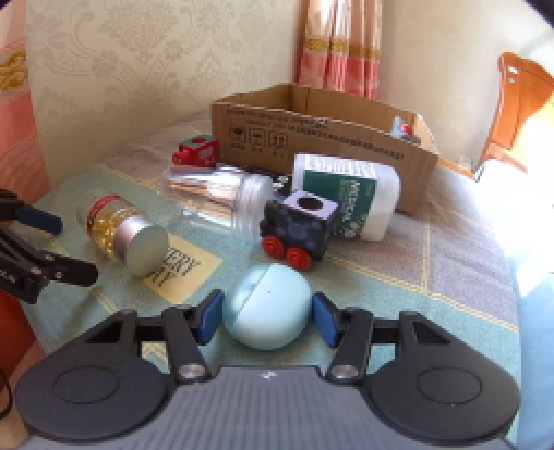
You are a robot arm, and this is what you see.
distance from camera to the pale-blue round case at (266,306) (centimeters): 12.4
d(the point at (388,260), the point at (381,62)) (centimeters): 137.5
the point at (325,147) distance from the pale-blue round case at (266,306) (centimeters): 18.4
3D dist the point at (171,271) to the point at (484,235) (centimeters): 35.0
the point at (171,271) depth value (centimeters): 18.6
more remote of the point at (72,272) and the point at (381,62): point at (381,62)
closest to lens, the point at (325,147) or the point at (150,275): point at (150,275)
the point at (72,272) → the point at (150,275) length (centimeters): 6.2
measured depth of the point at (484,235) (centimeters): 23.8
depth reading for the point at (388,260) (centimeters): 20.3
